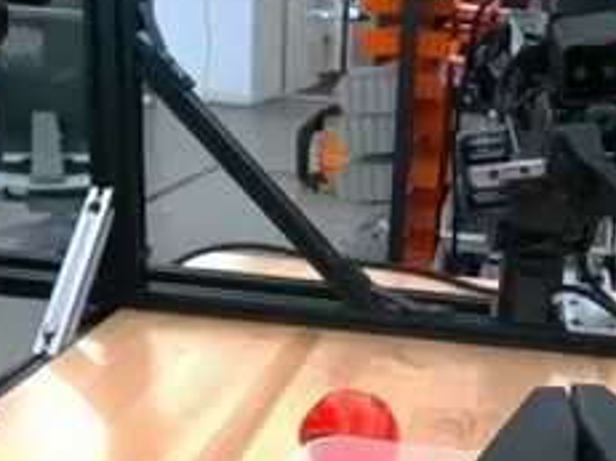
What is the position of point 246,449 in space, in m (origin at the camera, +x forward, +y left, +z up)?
(0.564, 0.037, -0.140)

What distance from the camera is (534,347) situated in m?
0.724

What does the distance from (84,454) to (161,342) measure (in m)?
0.185

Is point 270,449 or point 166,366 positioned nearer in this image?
point 270,449

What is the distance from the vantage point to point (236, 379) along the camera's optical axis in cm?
66.8

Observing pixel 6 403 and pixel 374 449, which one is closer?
pixel 374 449

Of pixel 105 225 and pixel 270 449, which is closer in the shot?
pixel 270 449

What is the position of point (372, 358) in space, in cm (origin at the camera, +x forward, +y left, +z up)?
(71.0, -5.4, -10.5)

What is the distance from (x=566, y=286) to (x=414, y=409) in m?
0.195

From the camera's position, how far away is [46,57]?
3.291 m

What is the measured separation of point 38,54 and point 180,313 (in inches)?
107.22

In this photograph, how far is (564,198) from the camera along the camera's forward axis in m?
0.529

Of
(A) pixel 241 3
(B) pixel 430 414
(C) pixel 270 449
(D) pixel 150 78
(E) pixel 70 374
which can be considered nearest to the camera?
(C) pixel 270 449

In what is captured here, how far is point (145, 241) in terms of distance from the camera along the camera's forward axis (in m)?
0.814

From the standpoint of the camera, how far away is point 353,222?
3.299 m

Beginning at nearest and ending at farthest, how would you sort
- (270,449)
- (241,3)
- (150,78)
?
(270,449)
(150,78)
(241,3)

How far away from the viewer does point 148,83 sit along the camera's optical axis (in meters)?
0.758

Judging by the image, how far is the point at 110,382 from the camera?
26.10 inches

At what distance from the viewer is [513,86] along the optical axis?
0.634m

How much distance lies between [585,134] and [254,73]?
4.922 meters

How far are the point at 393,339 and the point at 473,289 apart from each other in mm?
142

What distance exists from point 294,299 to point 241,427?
0.707ft

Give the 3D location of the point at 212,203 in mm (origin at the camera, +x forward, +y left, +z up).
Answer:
(3723, 373, 104)
